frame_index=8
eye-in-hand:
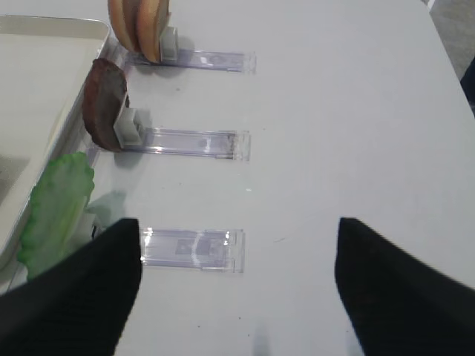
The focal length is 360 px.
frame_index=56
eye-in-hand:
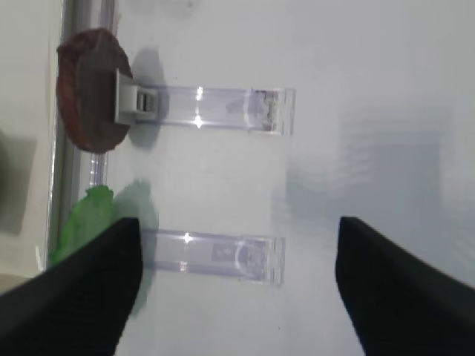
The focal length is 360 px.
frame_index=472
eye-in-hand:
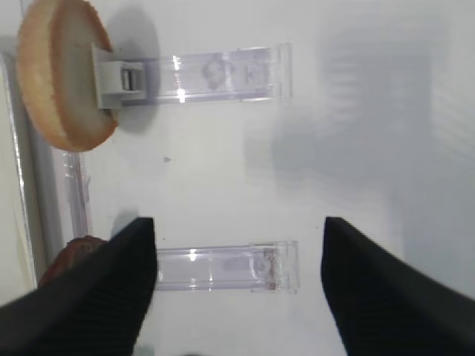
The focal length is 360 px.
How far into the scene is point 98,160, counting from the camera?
I'd estimate 0.283 m.
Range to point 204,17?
I'd say 0.257 m.
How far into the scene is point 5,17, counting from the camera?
Somewhere near 0.271 m.
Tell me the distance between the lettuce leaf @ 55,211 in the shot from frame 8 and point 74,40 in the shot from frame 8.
Approximately 0.340 m.
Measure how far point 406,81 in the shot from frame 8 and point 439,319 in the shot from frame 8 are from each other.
Looks like 0.481 m.
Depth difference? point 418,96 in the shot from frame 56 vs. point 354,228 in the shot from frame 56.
Depth difference is 0.189 m.
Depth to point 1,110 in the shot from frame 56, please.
Looks like 0.339 m.
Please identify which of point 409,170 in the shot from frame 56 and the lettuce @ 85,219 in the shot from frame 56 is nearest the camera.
That's the lettuce @ 85,219 in the shot from frame 56.
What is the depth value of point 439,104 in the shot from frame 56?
I'd say 0.293 m.
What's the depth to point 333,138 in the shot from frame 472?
About 0.264 m from the camera.
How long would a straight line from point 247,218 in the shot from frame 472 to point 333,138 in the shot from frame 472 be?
Somewhere around 0.088 m.
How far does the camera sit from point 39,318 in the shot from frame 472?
Looks like 0.064 m.
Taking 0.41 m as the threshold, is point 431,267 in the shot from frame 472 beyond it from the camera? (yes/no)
no
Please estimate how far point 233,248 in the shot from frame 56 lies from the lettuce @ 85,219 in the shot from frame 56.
It comes to 0.124 m.
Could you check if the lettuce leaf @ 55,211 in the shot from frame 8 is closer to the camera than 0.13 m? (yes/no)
no
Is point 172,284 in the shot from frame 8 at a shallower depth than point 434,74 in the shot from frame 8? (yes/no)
yes
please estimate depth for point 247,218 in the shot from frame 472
I'd say 0.280 m.
